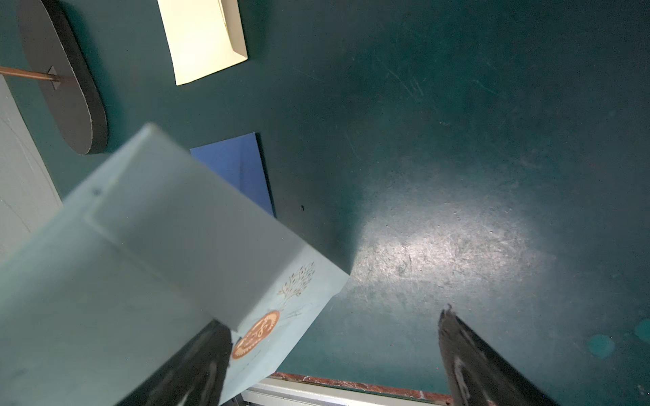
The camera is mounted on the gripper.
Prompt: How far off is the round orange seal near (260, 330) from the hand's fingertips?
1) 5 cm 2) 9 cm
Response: 1

